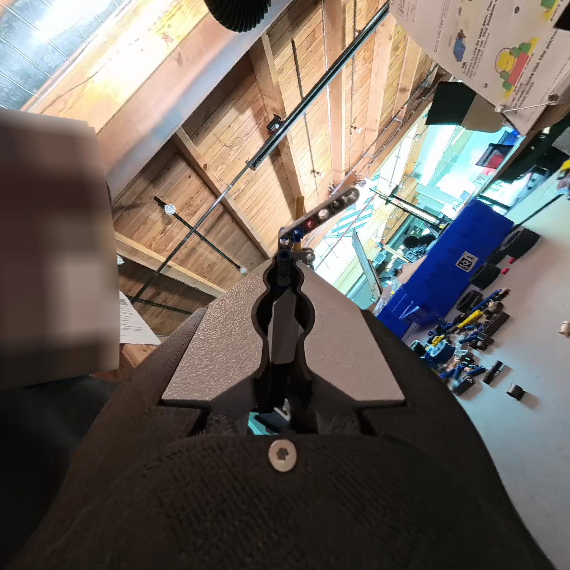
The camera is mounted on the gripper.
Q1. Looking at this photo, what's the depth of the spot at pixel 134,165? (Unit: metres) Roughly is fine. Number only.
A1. 1.7

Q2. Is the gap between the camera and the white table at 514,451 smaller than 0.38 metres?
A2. Yes.

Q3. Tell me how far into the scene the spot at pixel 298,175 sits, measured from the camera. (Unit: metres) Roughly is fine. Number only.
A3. 4.2

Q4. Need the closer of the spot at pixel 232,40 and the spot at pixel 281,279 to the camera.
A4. spot at pixel 281,279

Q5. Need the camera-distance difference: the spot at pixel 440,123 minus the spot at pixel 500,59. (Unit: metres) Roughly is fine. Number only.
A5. 1.4

